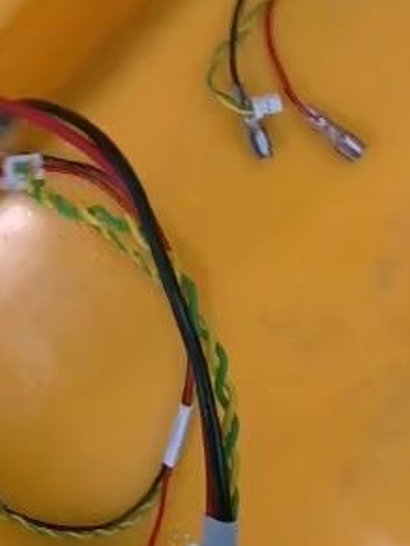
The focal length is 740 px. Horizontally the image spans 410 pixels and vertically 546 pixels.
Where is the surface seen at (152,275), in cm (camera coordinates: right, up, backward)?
(-1.6, -0.1, -23.5)

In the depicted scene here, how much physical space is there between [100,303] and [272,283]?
5.6 centimetres

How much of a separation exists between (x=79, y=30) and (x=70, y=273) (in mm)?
78

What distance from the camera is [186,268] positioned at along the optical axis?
0.23m

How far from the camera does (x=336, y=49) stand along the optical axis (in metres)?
0.21

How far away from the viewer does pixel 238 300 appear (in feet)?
0.78

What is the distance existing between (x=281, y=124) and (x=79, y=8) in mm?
69

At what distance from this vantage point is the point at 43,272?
0.789ft

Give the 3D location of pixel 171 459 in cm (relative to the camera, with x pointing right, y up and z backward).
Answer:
(-1.1, -6.2, -24.7)

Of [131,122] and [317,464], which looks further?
[317,464]

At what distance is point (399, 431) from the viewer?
244 millimetres

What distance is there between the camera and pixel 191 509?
25.8 centimetres

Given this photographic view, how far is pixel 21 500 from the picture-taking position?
10.35 inches

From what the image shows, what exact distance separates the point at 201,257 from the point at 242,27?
7.1 cm

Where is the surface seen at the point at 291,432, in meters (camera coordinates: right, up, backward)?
(0.029, -0.054, -0.247)

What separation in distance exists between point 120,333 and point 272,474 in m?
0.07

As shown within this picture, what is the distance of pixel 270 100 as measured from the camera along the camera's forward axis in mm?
210

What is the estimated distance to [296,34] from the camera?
21.4cm

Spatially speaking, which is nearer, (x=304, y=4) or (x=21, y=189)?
(x=304, y=4)

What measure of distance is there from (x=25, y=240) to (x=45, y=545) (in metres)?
0.11

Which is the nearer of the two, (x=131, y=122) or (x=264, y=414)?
(x=131, y=122)
